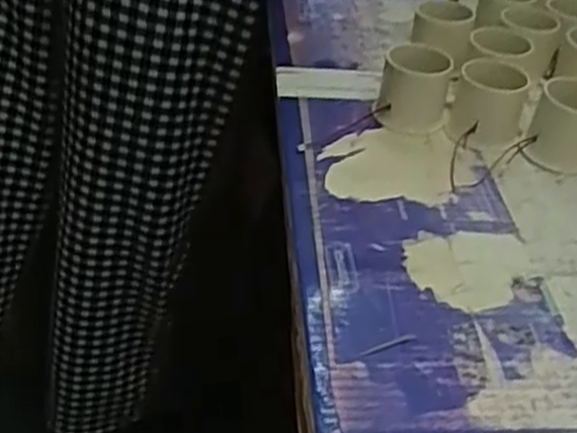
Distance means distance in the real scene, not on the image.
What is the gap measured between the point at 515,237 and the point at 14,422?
2.822ft

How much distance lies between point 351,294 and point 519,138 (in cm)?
21.1

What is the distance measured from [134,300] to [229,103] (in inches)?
10.88

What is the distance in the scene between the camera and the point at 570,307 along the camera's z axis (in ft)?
1.48

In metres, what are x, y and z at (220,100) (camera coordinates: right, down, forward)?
(-0.073, -0.126, 0.861)

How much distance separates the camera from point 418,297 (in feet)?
1.49

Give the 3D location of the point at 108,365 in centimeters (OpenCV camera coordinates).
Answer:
(-23.2, 19.2, 102.8)

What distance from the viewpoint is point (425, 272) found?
47.0cm

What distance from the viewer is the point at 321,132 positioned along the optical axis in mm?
583

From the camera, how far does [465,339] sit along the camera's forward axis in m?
0.43

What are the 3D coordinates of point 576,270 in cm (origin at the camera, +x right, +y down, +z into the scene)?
(17.7, 3.3, 48.0)

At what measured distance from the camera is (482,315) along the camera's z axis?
1.454 feet

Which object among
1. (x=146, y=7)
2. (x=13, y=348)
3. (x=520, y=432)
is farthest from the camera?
(x=13, y=348)

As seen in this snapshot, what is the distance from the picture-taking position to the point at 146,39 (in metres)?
0.78

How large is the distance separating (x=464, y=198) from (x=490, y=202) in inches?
0.68

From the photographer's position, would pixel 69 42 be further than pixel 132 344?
No

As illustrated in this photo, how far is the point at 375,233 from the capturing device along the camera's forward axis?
1.628 ft

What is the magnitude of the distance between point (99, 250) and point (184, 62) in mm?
271

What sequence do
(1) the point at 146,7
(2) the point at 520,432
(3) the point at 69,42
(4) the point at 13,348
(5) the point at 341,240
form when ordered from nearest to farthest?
(2) the point at 520,432
(5) the point at 341,240
(1) the point at 146,7
(3) the point at 69,42
(4) the point at 13,348

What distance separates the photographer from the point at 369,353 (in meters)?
0.42

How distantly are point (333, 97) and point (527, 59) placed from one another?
157mm

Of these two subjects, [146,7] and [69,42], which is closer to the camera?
[146,7]

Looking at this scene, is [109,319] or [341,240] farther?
[109,319]
